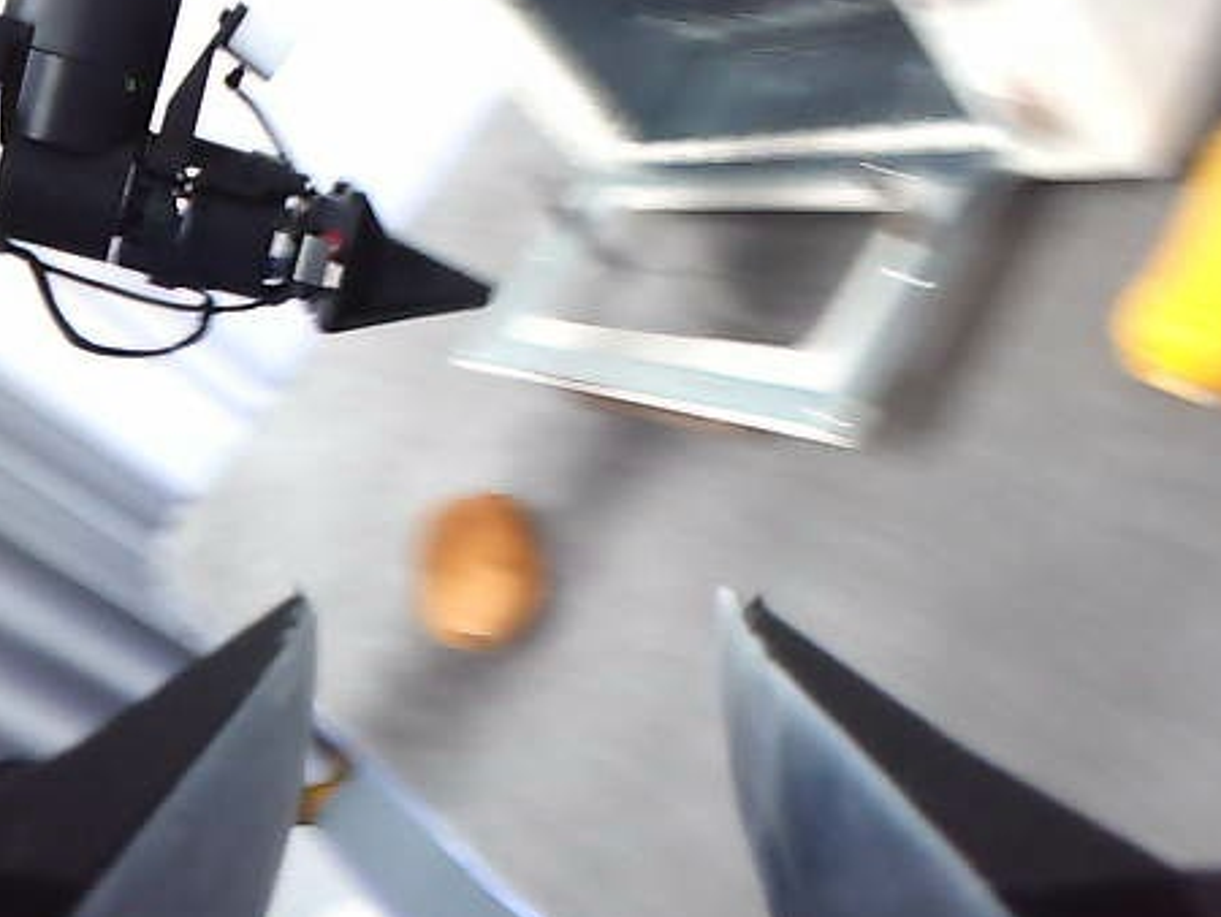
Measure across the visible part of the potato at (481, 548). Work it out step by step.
Real size ≈ 8.1 cm
Opposite edges: (481, 492), (481, 649)
Size in the image = 649 - 492 = 157 px
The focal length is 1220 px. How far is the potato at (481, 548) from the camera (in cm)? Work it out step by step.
Distance = focal length * real size / size in the image = 1220 * 8.1 / 157 = 62.9 cm
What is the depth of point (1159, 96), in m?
0.481
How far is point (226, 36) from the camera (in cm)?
49.7
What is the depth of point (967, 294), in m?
0.559
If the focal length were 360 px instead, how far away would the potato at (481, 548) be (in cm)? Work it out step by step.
Distance = focal length * real size / size in the image = 360 * 8.1 / 157 = 18.6 cm
